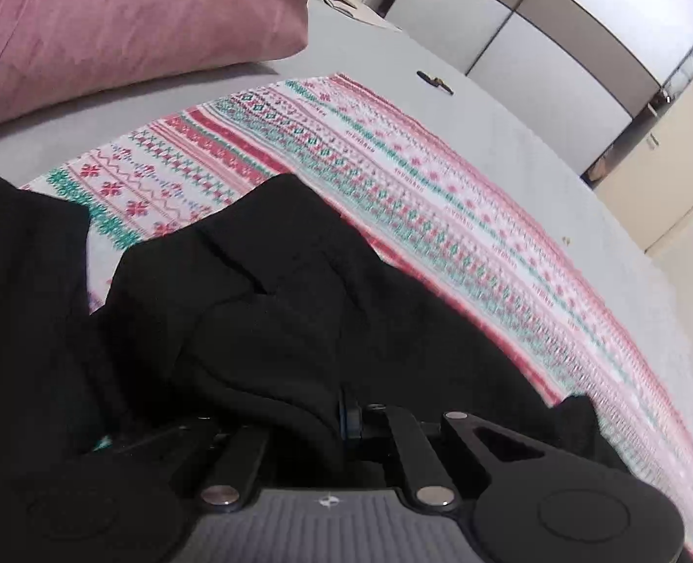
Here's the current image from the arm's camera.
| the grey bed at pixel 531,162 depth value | 77.9 cm. |
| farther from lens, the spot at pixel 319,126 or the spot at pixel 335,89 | The spot at pixel 335,89. |
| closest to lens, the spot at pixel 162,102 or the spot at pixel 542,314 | The spot at pixel 162,102. |
